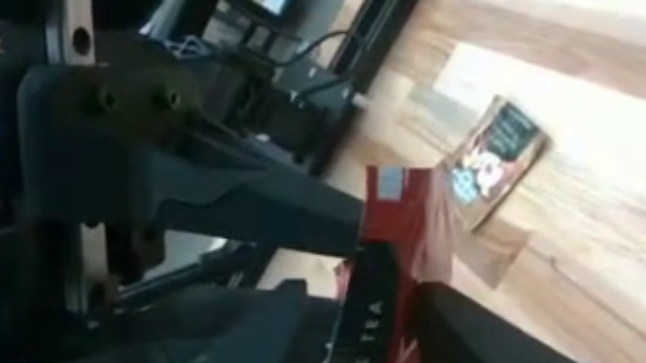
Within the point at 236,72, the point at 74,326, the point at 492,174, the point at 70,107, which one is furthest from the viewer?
the point at 236,72

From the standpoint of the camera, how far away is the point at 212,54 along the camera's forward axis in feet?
1.818

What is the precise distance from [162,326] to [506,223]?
287 millimetres

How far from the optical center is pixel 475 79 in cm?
47.5

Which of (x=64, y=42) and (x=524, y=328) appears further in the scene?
(x=524, y=328)

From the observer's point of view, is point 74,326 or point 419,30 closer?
point 74,326

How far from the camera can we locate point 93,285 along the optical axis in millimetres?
146

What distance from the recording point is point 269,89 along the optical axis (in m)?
0.603

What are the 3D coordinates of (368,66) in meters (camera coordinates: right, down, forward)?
(0.043, -0.110, 0.616)

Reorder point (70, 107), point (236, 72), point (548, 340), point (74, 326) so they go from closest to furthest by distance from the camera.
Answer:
1. point (70, 107)
2. point (74, 326)
3. point (548, 340)
4. point (236, 72)

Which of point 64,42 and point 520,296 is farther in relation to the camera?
point 520,296

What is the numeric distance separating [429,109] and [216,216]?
0.403m

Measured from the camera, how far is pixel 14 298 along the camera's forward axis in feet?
0.430

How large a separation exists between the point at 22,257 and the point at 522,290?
0.287m

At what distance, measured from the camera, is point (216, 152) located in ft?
0.492

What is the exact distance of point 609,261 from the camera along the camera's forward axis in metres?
0.317

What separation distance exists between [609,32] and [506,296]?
165mm

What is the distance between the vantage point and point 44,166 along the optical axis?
122 mm

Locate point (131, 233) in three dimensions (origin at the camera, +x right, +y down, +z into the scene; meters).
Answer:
(-0.049, 0.013, 0.161)

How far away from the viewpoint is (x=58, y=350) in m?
0.134

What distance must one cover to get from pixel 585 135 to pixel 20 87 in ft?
1.043

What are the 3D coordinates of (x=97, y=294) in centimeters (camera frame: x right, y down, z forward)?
(-5.2, 2.6, 14.7)
